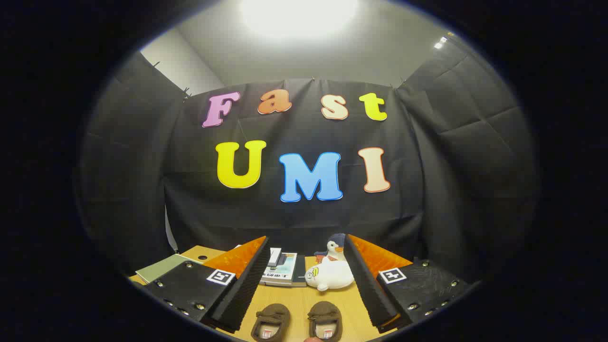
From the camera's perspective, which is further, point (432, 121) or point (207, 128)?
point (207, 128)

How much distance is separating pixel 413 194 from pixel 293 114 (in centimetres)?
95.0

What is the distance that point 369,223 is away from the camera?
2.630 ft

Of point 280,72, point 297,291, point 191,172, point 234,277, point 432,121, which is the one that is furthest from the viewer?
point 280,72

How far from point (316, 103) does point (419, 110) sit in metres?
0.73

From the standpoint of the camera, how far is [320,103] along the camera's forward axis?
95.0cm

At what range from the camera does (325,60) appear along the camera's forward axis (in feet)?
5.67

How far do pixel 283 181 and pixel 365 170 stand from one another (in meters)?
0.47

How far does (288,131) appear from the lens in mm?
914

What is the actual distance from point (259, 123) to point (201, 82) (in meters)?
1.88

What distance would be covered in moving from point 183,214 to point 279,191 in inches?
29.05

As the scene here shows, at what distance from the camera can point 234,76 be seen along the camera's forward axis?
2021mm

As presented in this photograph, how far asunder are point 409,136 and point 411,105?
29.7cm

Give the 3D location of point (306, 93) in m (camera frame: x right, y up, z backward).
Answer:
(-0.016, 0.686, -0.967)

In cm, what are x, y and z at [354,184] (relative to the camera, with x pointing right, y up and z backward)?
(26.0, -4.6, -85.9)

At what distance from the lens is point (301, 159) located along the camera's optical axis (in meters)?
0.89

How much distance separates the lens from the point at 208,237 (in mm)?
792

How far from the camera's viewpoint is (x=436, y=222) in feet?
1.98

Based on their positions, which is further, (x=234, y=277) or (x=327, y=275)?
(x=327, y=275)

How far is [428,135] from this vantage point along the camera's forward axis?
74.1 cm

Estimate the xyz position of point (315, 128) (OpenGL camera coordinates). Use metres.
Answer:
(0.045, 0.346, -0.916)

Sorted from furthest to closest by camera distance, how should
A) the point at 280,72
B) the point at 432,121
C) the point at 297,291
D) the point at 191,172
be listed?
the point at 280,72 → the point at 191,172 → the point at 432,121 → the point at 297,291

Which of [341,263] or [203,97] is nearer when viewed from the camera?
[341,263]
